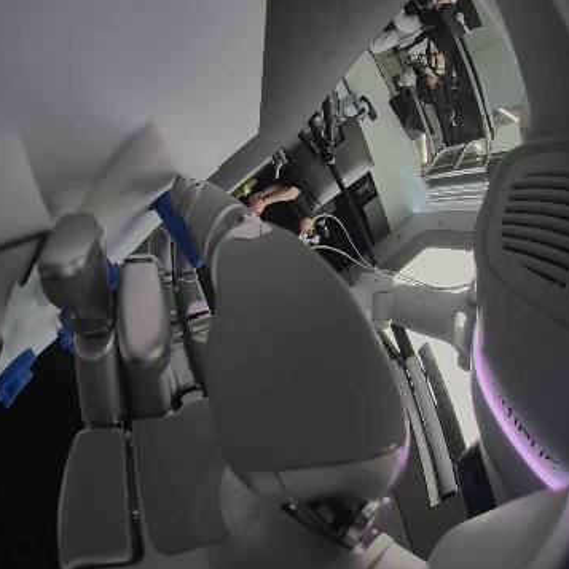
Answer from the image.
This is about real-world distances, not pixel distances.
The estimated distance from point [136, 51] to point [244, 120] is twelve centimetres.
Point [244, 120] is at a depth of fourteen centimetres.
Point [155, 152] lies at roughly seven centimetres from the camera.
